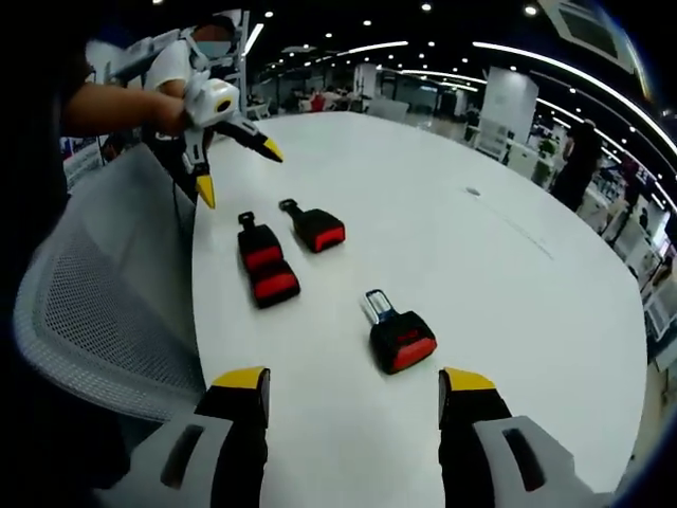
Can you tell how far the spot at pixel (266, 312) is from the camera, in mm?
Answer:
226 mm
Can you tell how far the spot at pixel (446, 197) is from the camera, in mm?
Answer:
447 mm
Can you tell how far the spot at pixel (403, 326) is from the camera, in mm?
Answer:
191 mm
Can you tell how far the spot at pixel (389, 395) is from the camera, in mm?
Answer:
169 mm
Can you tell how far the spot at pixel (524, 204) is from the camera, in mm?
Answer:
492 mm
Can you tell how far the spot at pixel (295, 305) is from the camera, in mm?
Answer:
236 mm
